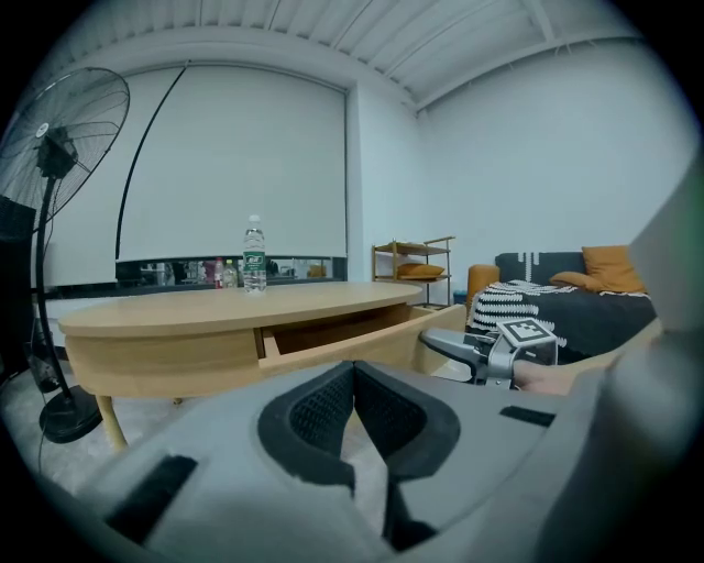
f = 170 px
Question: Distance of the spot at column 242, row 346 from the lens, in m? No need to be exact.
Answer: 0.2

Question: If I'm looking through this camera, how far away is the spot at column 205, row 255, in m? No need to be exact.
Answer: 0.9

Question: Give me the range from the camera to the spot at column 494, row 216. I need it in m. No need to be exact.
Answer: 1.3

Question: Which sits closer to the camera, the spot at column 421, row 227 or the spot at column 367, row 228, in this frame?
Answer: spot at column 367, row 228

